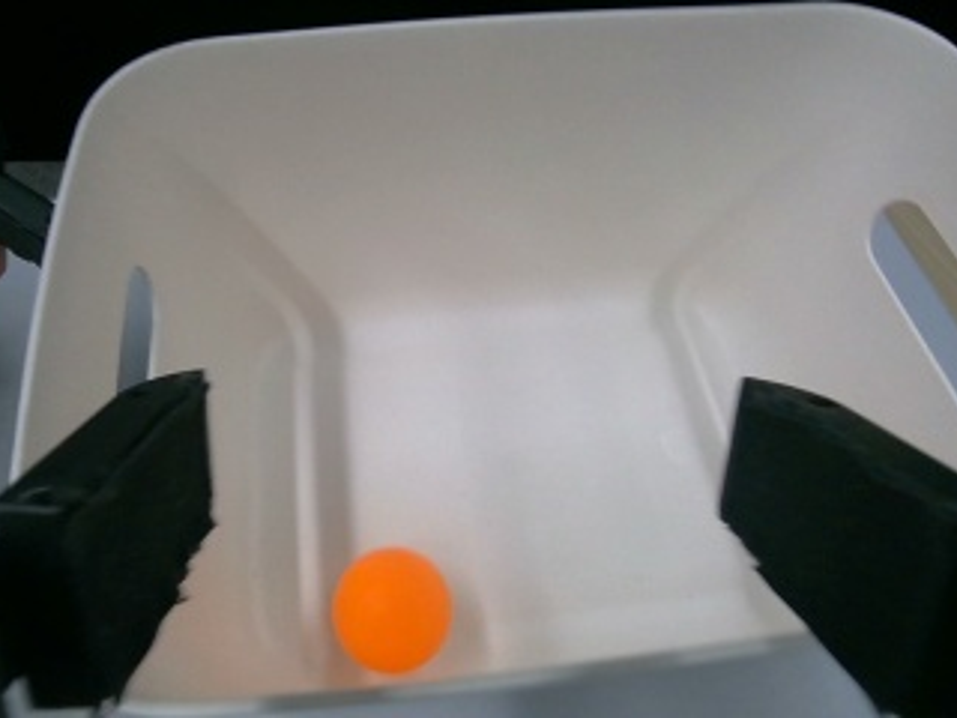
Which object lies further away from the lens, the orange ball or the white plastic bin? the white plastic bin
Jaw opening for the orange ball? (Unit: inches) 1.7 inches
